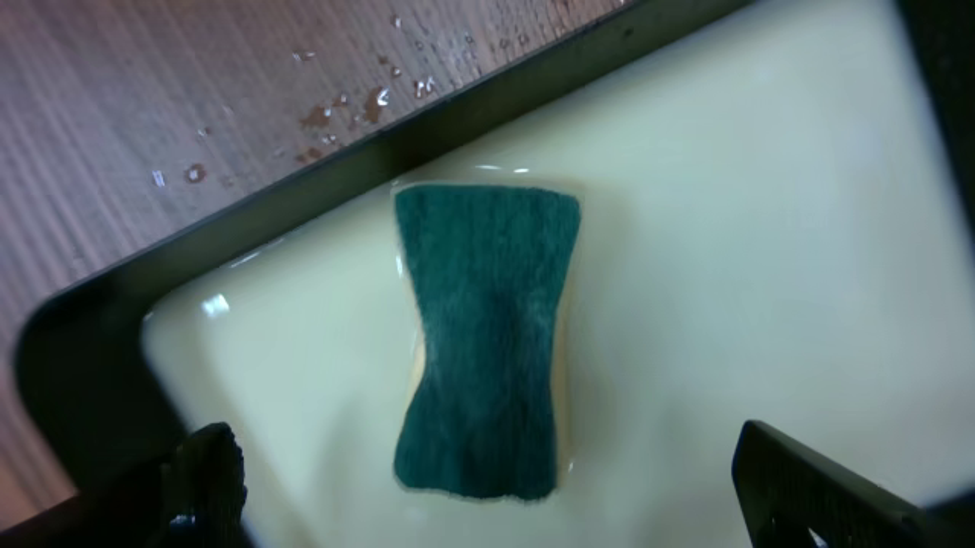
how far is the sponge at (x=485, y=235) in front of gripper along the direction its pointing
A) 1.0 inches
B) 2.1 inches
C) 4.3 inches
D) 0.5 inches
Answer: B
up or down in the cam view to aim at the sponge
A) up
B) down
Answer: A
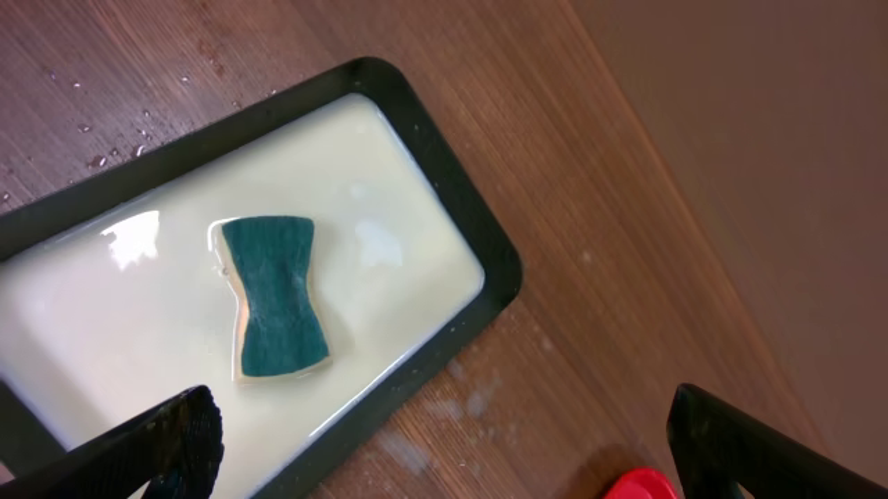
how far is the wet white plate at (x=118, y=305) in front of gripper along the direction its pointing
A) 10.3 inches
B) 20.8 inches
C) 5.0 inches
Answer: C
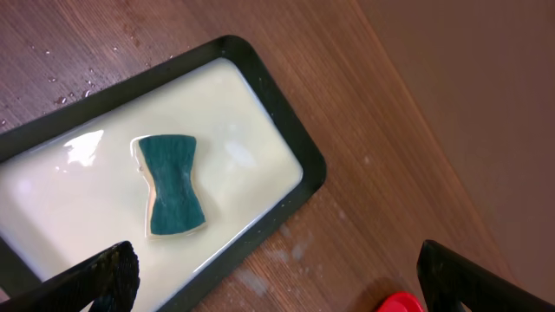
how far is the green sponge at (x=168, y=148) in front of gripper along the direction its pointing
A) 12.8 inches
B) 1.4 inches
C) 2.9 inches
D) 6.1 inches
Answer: D
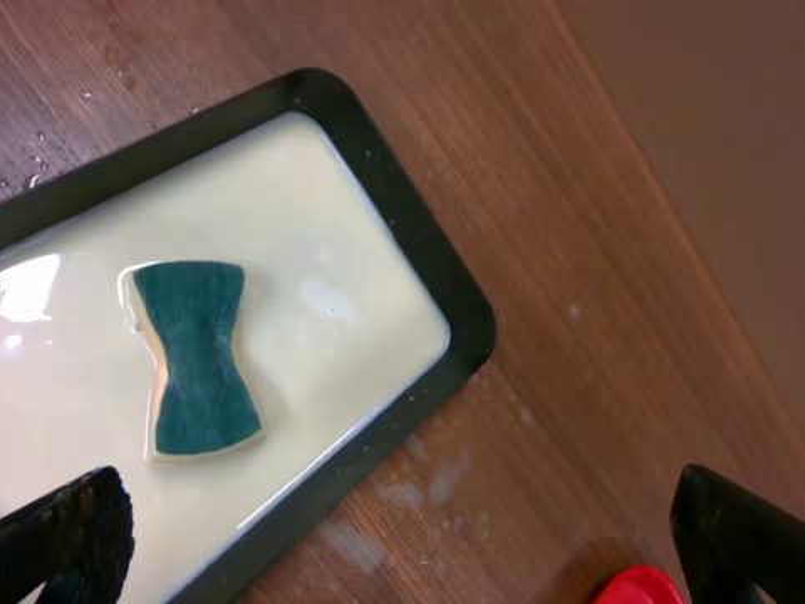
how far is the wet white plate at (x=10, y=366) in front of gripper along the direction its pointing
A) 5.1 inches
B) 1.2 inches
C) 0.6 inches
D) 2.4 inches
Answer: A
